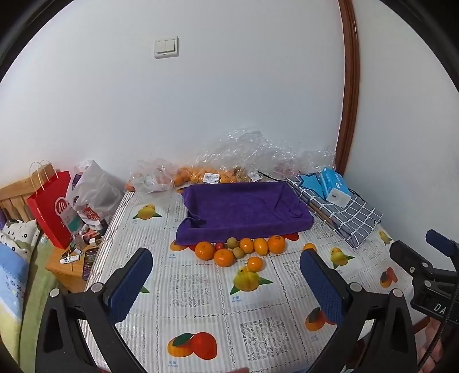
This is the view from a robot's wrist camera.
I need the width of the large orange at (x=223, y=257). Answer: 4.2 centimetres or so.
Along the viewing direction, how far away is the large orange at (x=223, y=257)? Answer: It's roughly 34.8 centimetres from the lens.
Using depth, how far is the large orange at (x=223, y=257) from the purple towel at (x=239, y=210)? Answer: Approximately 18.9 centimetres.
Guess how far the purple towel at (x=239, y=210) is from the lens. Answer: Roughly 51.0 centimetres from the viewpoint.
